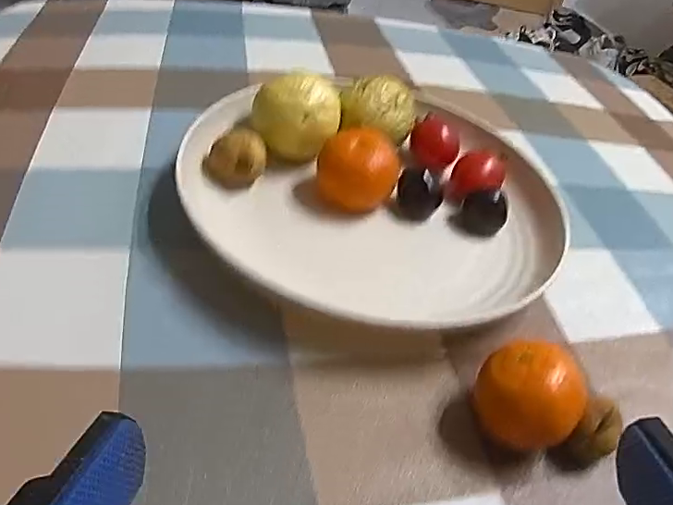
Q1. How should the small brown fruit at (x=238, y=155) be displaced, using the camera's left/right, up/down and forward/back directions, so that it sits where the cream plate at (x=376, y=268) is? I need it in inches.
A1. 2.7 inches right, then 2.2 inches down, then 0.2 inches back.

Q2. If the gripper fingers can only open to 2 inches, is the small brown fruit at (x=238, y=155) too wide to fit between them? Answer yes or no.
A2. No.

